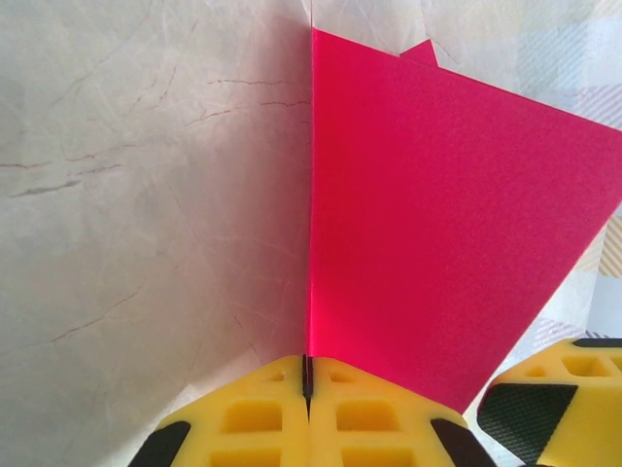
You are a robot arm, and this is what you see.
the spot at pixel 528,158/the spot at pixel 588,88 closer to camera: The spot at pixel 528,158.
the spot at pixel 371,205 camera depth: 100 millimeters.
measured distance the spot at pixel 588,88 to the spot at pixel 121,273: 372 millimeters.
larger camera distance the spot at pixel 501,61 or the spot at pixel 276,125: The spot at pixel 501,61.
